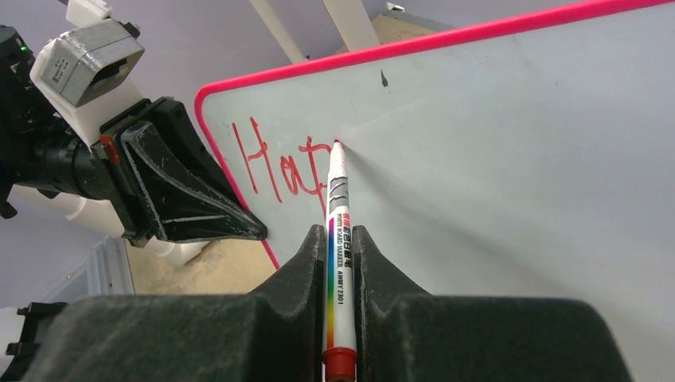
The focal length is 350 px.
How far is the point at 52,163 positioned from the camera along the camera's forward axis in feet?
0.837

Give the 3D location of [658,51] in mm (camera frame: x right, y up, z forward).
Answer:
(110, 51, 120)

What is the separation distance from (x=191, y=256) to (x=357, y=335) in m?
0.533

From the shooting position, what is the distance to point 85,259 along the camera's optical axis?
0.696m

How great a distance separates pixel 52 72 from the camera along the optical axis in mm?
195

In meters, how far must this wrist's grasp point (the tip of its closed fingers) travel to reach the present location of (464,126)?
0.086

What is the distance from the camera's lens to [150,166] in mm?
234

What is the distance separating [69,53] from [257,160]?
0.118 m

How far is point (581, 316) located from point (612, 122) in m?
0.141

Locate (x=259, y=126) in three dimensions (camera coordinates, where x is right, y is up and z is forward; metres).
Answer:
(-0.055, 0.045, 0.225)

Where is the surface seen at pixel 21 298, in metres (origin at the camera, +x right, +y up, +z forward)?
(-0.644, -0.205, 0.681)

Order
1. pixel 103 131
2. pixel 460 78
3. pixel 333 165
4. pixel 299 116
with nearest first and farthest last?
pixel 460 78 → pixel 333 165 → pixel 299 116 → pixel 103 131

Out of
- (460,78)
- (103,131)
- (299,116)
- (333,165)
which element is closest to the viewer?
(460,78)

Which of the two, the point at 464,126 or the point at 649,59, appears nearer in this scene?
the point at 649,59

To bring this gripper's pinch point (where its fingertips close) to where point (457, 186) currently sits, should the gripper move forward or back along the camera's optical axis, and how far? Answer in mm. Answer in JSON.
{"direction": "forward", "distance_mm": 37}

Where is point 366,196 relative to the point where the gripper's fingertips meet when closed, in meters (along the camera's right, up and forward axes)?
(0.016, 0.025, 0.071)

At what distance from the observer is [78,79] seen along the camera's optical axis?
0.193 meters

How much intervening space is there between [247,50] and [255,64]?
0.032 m

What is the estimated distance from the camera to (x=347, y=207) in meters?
0.154

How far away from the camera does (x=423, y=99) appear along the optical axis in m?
0.167

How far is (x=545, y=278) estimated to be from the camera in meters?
0.193

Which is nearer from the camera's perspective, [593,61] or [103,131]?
[593,61]

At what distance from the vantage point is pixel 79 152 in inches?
9.93

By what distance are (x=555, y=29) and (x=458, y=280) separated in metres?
0.151

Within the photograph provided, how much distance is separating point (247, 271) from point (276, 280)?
43.7cm

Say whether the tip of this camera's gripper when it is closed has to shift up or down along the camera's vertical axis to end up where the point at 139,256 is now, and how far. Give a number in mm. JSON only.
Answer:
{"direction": "down", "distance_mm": 87}

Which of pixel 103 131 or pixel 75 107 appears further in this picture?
pixel 103 131
